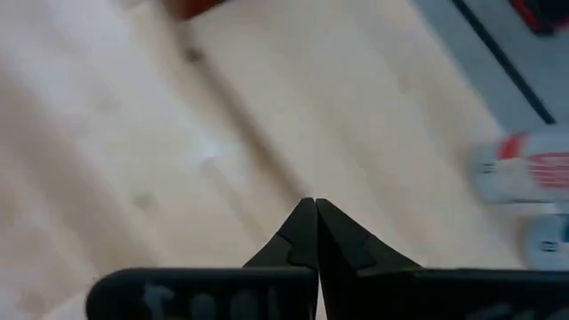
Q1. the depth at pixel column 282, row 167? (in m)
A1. approximately 0.227 metres

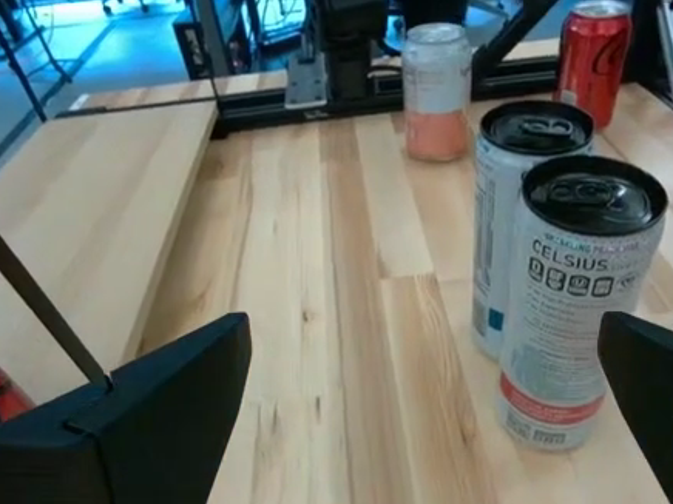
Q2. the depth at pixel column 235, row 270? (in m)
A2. approximately 0.435 metres

